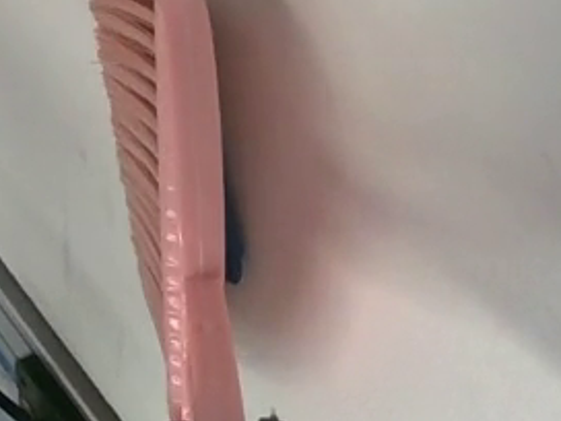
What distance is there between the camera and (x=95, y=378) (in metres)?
0.384

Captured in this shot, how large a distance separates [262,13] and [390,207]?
0.170 feet

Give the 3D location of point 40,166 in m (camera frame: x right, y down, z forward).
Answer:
(-0.092, -0.016, 0.342)

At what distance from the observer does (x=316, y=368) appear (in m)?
0.237

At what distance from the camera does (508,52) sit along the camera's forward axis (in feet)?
0.507

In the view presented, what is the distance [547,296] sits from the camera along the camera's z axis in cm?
16.5

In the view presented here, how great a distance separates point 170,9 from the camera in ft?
0.633

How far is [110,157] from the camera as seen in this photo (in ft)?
0.954

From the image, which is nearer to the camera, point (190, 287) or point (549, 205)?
point (549, 205)

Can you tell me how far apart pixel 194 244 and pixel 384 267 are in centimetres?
4.4

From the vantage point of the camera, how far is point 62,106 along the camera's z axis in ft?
1.000

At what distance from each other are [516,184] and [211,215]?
0.202ft

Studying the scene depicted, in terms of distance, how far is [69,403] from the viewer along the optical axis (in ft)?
1.335

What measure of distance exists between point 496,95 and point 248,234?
0.315 feet

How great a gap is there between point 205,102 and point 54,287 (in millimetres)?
214

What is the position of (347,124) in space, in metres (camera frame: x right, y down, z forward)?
(0.014, -0.018, 0.193)

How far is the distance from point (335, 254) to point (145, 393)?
0.517 feet

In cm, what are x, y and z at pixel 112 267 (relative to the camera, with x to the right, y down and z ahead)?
(-6.1, 2.1, 32.2)

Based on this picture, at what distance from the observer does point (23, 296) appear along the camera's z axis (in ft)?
1.407
